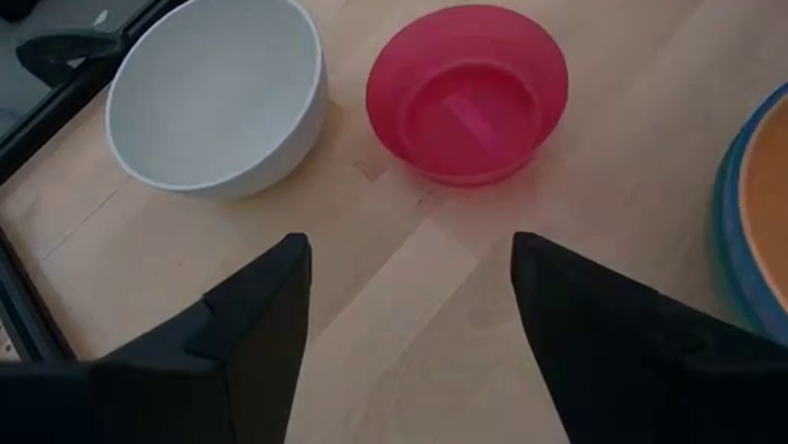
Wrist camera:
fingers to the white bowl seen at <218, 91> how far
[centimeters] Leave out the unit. 31.6
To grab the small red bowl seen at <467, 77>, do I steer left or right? right
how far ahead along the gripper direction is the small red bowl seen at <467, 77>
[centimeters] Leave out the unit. 25.1
